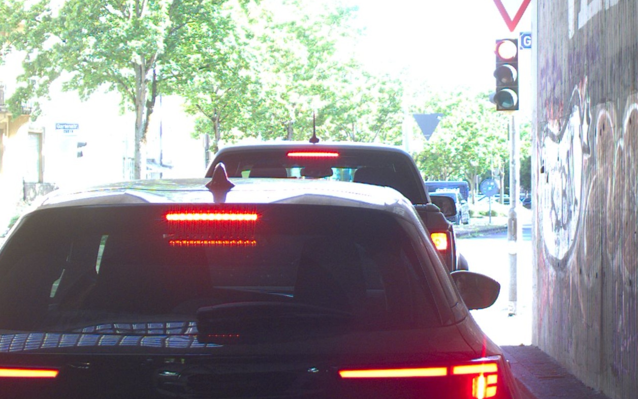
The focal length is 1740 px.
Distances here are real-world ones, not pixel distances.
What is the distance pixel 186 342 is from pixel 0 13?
52984mm

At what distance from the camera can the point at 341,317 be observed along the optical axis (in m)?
4.72

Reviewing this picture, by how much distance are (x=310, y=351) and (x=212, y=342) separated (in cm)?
25

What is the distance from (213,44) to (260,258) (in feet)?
185

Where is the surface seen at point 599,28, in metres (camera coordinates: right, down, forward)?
(2.06, -1.25, 12.70)

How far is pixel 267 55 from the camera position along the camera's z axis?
58.4 metres

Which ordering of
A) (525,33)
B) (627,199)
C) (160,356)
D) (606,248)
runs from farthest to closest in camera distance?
(525,33), (606,248), (627,199), (160,356)

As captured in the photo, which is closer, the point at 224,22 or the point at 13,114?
the point at 224,22

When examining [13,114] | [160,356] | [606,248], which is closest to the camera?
[160,356]

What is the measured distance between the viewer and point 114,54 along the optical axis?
178 feet

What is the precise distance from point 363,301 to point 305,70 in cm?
7174

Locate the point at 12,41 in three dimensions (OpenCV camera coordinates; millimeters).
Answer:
(-9677, -4957, 55443)

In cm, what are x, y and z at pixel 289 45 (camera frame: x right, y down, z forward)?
(-112, -583, 6651)

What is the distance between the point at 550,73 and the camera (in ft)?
51.2

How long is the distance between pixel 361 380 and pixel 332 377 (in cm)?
7

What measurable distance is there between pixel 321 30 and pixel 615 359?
6697cm

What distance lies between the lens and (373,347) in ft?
14.4

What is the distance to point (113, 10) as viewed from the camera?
2374 inches

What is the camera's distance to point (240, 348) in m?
4.34

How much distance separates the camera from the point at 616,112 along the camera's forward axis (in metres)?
11.8

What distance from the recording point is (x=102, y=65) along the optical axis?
5959 cm

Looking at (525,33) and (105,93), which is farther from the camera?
(105,93)
